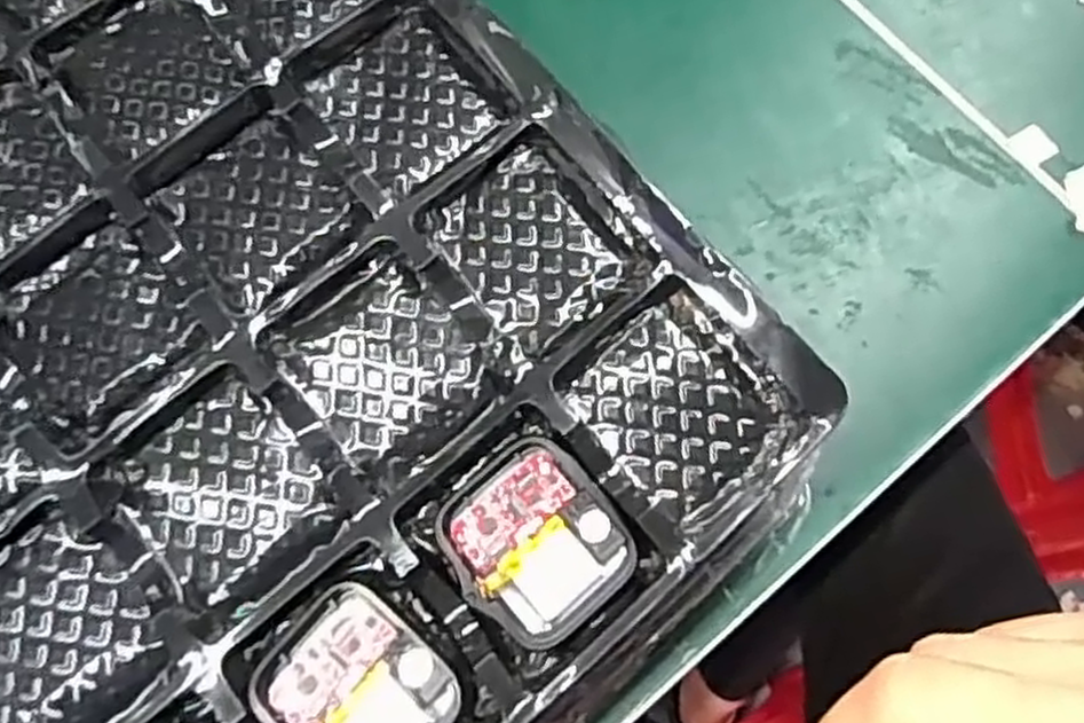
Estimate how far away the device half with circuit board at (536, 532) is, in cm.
21.7
